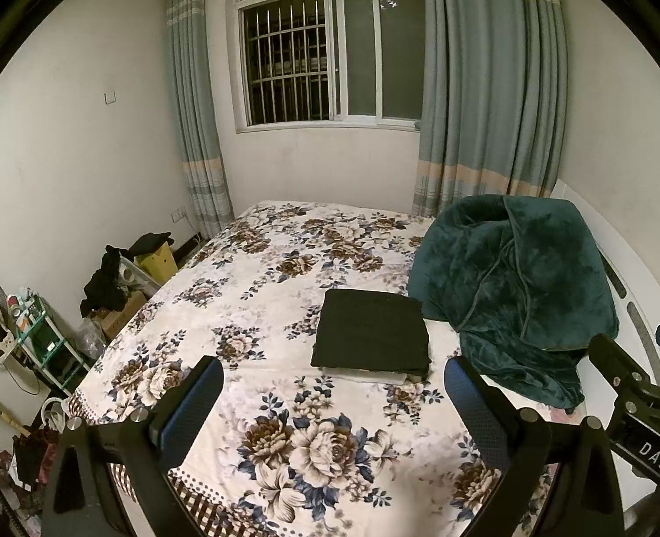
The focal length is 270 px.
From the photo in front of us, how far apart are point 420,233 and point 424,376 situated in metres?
0.803

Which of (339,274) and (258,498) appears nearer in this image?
(258,498)

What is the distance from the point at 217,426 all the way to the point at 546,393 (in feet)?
3.238

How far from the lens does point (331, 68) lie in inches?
57.95

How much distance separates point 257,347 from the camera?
80.9cm

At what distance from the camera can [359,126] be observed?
4.871 feet

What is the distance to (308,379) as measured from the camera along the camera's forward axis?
28.51 inches

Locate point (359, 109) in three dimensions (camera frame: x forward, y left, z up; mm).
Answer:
(1598, -196, 1067)

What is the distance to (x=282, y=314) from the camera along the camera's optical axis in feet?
3.008

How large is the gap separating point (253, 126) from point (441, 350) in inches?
70.31

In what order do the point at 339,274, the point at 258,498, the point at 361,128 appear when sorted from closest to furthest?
1. the point at 258,498
2. the point at 339,274
3. the point at 361,128

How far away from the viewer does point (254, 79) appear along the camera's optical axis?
1613 mm

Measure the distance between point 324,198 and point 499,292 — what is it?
4.206 feet

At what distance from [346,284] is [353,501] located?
749mm

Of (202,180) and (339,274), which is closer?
(339,274)

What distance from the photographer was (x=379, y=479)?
48.7cm

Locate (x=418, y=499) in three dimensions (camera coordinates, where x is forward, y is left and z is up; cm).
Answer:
(43.4, -20.6, -52.9)

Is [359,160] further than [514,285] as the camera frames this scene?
Yes

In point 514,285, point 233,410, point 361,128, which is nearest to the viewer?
point 233,410

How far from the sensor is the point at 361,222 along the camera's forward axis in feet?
4.655

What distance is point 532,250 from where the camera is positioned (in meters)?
0.795

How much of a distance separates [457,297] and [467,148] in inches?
36.83

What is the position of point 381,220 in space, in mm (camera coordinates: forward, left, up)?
(1433, -275, 259)
